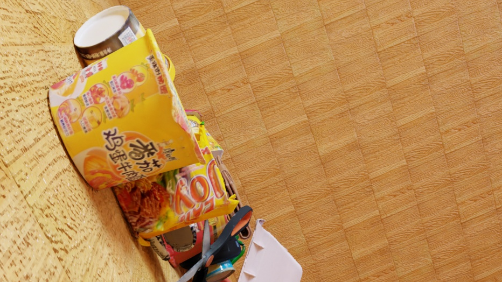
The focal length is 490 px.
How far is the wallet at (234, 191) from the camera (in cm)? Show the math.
Edges: (219, 155), (247, 239)
True size ≈ 14.7 cm
Size in the image = √((247 − 219)² + (239 − 155)²) = 89 px
Depth = focal length × true size ÷ size in the image = 490 × 14.7 ÷ 89 = 80.9 cm
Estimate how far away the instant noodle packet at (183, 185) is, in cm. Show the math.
Edges: (119, 205), (216, 162)
True size ≈ 12.1 cm
Size in the image = √((216 − 119)² + (205 − 162)²) = 106 px
Depth = focal length × true size ÷ size in the image = 490 × 12.1 ÷ 106 = 55.9 cm
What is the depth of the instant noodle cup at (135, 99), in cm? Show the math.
Edges: (147, 29), (197, 163)
True size ≈ 13.8 cm
Size in the image = √((197 − 147)² + (163 − 29)²) = 143 px
Depth = focal length × true size ÷ size in the image = 490 × 13.8 ÷ 143 = 47.3 cm
